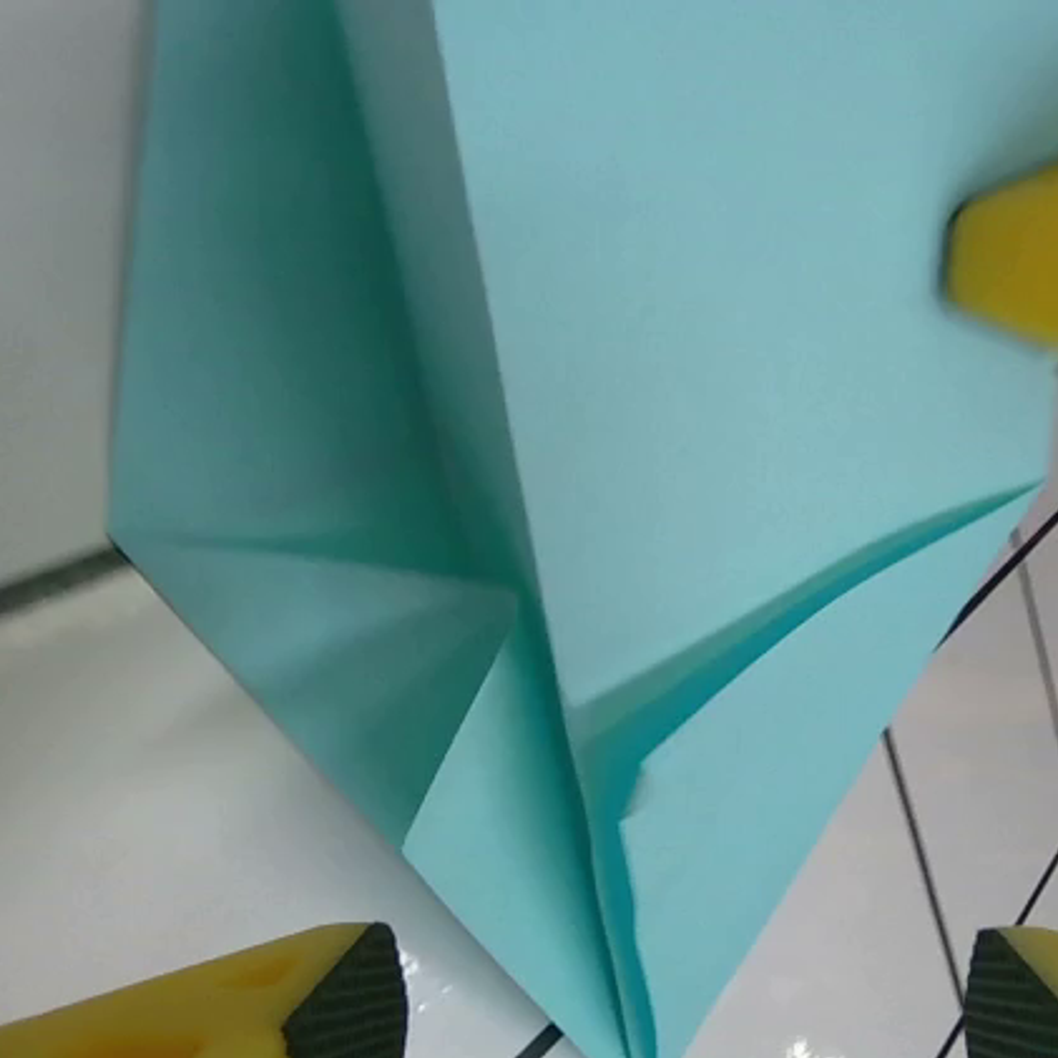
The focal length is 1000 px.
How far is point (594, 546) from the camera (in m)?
0.13
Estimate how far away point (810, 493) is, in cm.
14.3
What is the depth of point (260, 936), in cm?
13.4
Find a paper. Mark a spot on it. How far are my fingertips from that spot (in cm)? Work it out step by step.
Where the fingertips would meet: pixel (686, 971), depth ≈ 9.4 cm
Paper: pixel (571, 453), depth ≈ 12.1 cm
Ahead = object depth - fingertip depth = 12.1 - 9.4 = 2.7 cm
Right of the fingertips ≈ -1.3 cm
Down from the fingertips ≈ -5.3 cm
Straight-line distance = sqrt(ahead^2 + right^2 + down^2) = sqrt(2.7^2 + (-1.3)^2 + (-5.3)^2) = 6.1 cm
